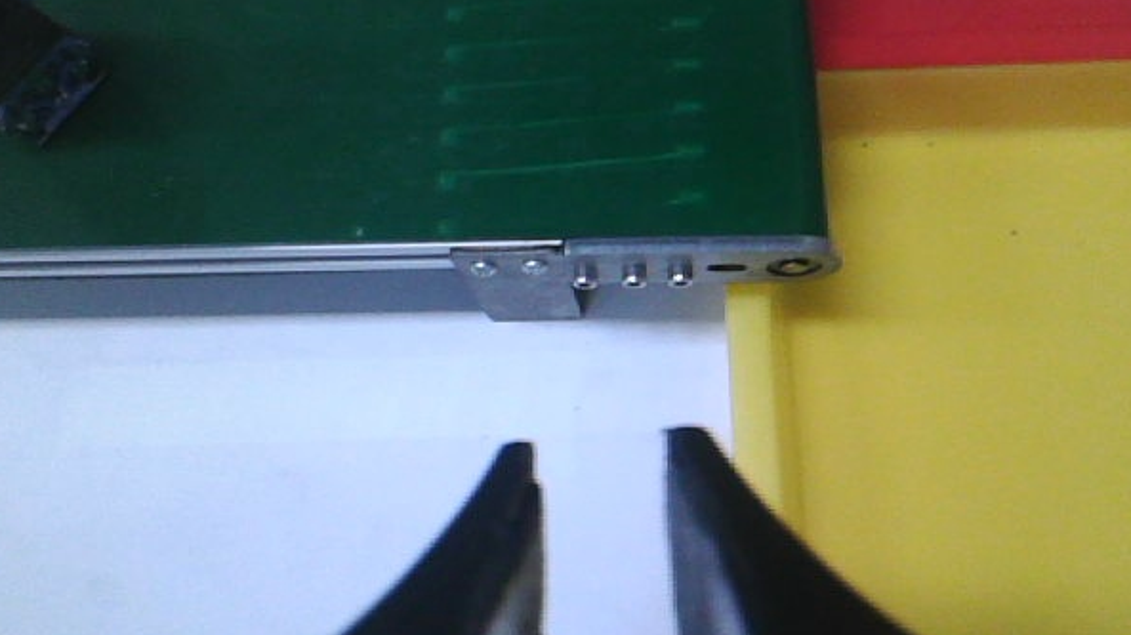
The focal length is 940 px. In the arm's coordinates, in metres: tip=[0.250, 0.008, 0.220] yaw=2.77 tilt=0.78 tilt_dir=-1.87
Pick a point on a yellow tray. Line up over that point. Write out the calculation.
Yellow tray: at (975, 409)
Spot straight below the gripper: (665, 610)
Offset right in the picture ~ 0.106 m
Offset up in the picture ~ 0.061 m
Picture right, in the arm's axes = (cos(yaw), sin(yaw)) = (cos(2.77), sin(2.77)) = (-0.932, 0.363)
Picture up, in the arm's axes = (-sin(yaw), cos(yaw)) = (-0.363, -0.932)
Move = offset right * picture right + offset up * picture up = 0.106 * (-0.932, 0.363) + 0.061 * (-0.363, -0.932) = (-0.121, -0.018) m
Goal = tip + move = (0.250, 0.008) + (-0.121, -0.018) = (0.129, -0.010) m
Distance to move = sqrt((-0.121)**2 + (-0.018)**2) = 0.122 m
Already lined up (within 0.02 m)? 0.122 >= 0.02, so no
